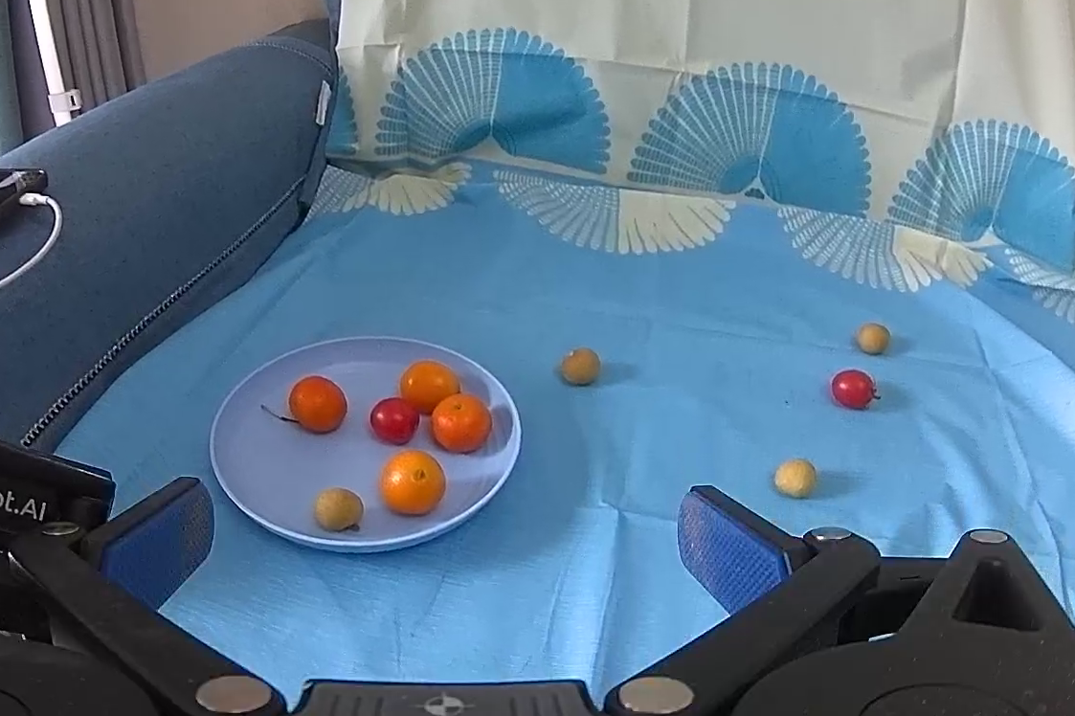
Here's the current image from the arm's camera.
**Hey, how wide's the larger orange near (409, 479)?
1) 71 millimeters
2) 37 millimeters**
2

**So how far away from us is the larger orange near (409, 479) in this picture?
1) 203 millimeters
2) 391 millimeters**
2

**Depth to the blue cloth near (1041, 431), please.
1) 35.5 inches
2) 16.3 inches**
2

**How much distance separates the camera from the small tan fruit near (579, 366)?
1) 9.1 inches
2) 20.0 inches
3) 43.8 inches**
2

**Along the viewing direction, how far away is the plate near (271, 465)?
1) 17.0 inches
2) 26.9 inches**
1

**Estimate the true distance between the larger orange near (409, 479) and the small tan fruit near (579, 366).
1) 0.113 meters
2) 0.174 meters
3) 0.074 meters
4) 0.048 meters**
2

